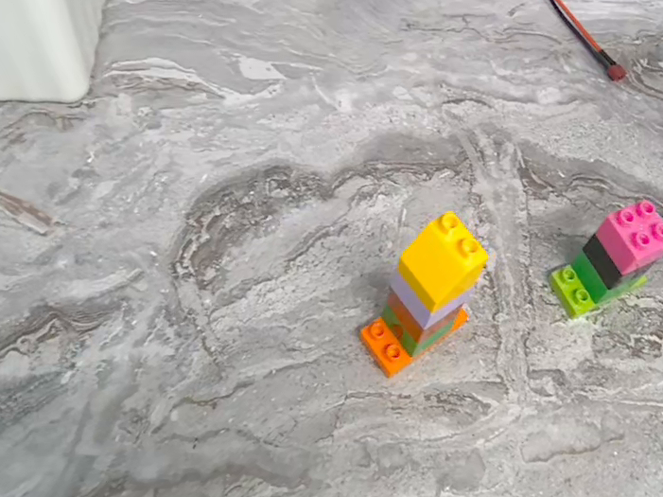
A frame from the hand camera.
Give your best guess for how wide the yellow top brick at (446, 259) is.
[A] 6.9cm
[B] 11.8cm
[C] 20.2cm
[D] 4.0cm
[D]
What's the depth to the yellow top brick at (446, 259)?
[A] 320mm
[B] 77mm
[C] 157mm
[A]
